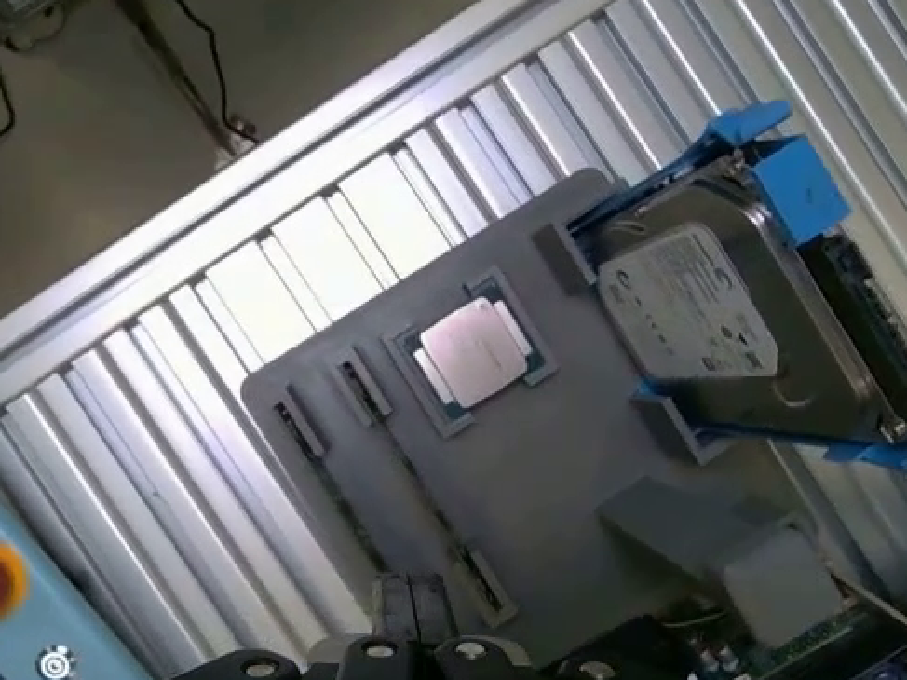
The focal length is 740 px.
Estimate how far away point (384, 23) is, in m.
1.21
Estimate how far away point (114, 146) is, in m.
1.23
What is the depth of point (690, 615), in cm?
32.5
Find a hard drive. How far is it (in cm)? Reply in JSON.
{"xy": [723, 315], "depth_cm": 25.3}
